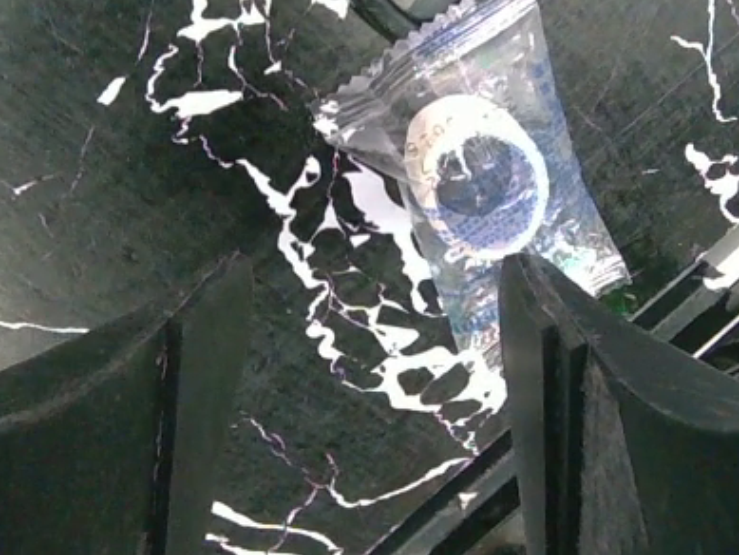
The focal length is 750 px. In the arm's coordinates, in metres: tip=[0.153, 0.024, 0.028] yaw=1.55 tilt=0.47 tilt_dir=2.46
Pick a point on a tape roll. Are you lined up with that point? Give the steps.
Tape roll: pixel (475, 166)
Going straight down, the gripper lands at: (349, 214)
Error right in the picture ≈ 0.024 m
Error up in the picture ≈ 0.015 m
Picture right, in the arm's axes = (cos(yaw), sin(yaw)) = (cos(1.55), sin(1.55)) = (0.021, 1.000)
Picture up, in the arm's axes = (-sin(yaw), cos(yaw)) = (-1.000, 0.021)
Move = error right × picture right + error up × picture up = 0.024 × (0.021, 1.000) + 0.015 × (-1.000, 0.021) = (-0.014, 0.024) m
Target = tip + move = (0.153, 0.024) + (-0.014, 0.024) = (0.139, 0.048) m
Distance to move = √((-0.014)² + 0.024²) = 0.028 m
Lined up (within 0.02 m)? 0.028 ≥ 0.02, so no
